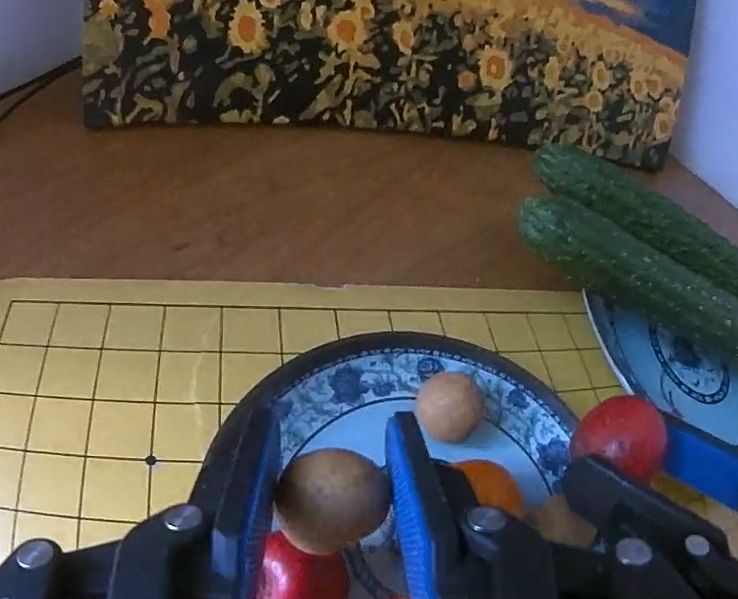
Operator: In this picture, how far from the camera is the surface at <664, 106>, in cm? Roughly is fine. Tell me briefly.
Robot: In this image, the depth of the surface at <664, 106> is roughly 37cm.
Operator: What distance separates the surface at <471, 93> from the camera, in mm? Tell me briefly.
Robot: The surface at <471, 93> is at a depth of 321mm.
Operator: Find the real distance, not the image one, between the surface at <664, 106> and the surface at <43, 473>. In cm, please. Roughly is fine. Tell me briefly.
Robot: A string stretched from the surface at <664, 106> to the surface at <43, 473> would measure 51cm.
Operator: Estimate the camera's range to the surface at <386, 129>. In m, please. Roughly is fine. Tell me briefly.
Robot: The surface at <386, 129> appears at a camera distance of 0.32m.
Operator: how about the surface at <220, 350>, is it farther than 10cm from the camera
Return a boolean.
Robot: True
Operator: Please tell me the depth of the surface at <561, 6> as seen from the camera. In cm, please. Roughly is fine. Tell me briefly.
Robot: The depth of the surface at <561, 6> is 30cm.
